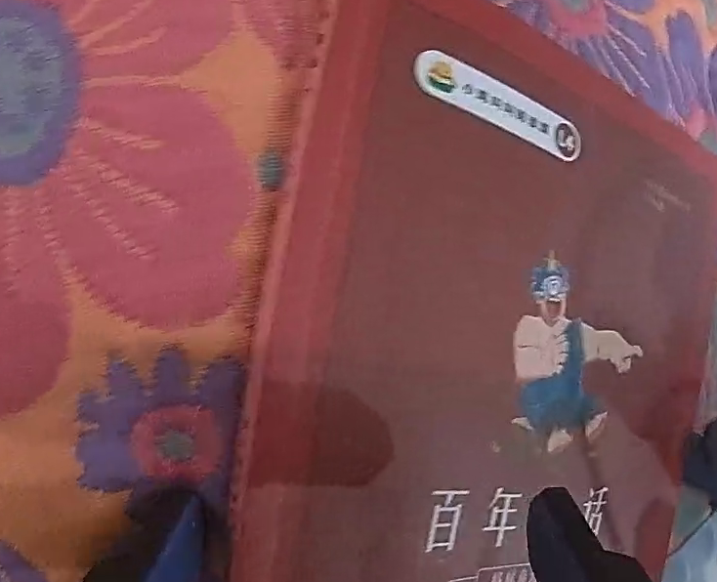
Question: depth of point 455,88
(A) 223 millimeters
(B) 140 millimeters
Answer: (B) 140 millimeters

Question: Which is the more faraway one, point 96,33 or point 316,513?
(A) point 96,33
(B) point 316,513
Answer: (B) point 316,513

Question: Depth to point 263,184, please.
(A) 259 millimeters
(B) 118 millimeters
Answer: (B) 118 millimeters

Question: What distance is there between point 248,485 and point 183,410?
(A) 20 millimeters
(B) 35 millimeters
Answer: (A) 20 millimeters

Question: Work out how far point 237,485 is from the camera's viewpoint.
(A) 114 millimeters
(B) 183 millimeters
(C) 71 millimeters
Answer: (A) 114 millimeters

